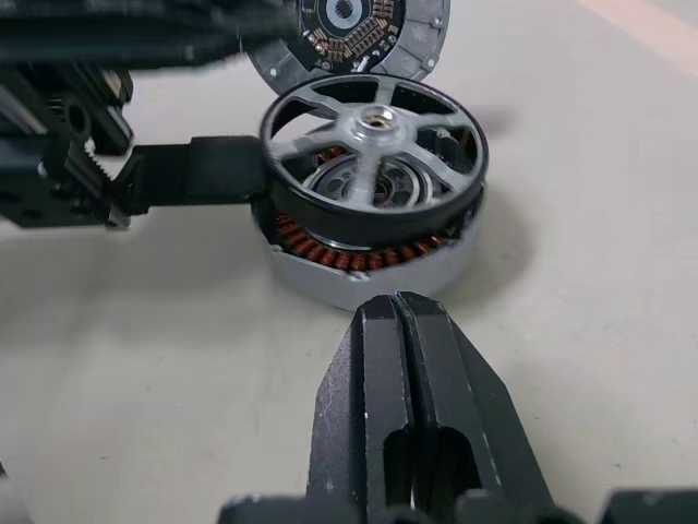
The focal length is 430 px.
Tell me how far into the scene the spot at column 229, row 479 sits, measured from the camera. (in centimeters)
Approximately 13.6 centimeters
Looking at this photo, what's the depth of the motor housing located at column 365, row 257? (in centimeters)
Approximately 15.1 centimeters
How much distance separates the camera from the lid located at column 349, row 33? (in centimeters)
Approximately 19.1 centimeters
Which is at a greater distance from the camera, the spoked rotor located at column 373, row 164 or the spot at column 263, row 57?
The spot at column 263, row 57
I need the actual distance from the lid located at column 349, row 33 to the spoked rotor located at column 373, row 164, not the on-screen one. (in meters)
Approximately 0.075 meters
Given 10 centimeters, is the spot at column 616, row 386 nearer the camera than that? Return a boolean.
False
